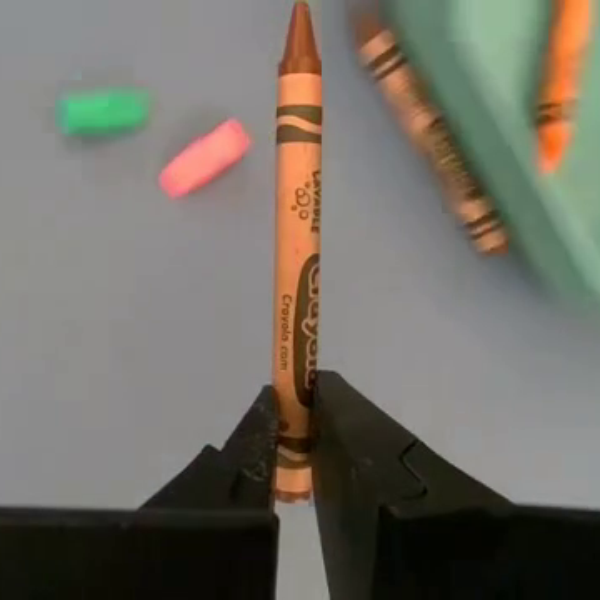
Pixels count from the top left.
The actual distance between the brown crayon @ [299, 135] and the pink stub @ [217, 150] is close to 67 millimeters.
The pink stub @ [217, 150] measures 12 millimeters across.
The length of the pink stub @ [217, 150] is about 29 millimeters.
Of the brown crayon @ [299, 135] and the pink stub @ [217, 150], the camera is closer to the brown crayon.
